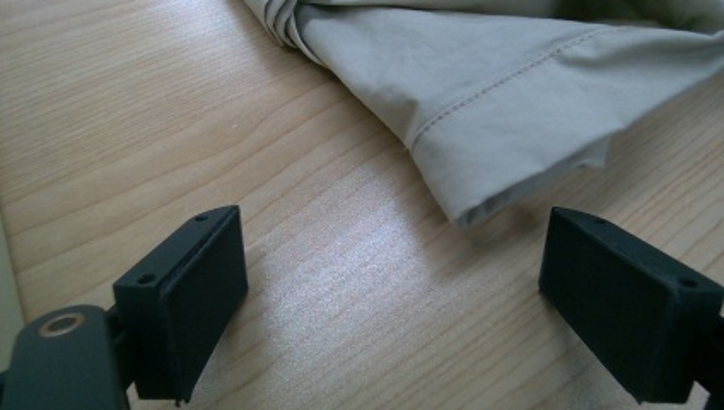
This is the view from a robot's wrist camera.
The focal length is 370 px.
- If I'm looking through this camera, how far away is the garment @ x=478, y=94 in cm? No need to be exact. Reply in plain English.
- Roughly 8 cm from the viewpoint.
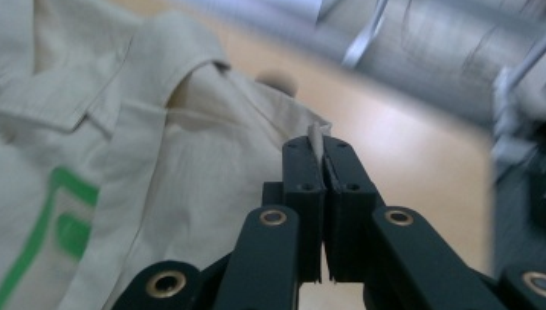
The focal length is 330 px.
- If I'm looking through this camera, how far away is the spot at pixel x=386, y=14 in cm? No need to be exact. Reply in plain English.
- Roughly 195 cm from the viewpoint.
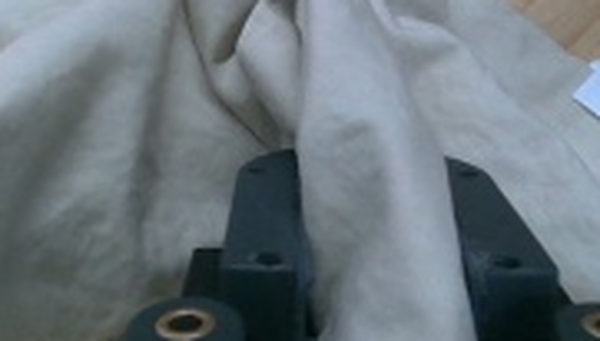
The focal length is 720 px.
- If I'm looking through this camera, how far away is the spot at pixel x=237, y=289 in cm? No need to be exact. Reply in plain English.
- Roughly 7 cm from the viewpoint.
